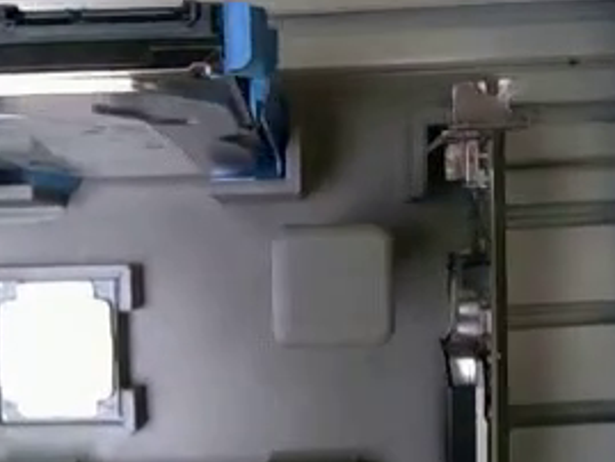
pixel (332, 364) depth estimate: 348 mm
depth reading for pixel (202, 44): 203 mm
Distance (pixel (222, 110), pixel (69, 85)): 40 mm
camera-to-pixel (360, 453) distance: 346 mm
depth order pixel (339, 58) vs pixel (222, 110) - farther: pixel (339, 58)
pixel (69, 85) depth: 207 mm
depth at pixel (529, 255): 355 mm
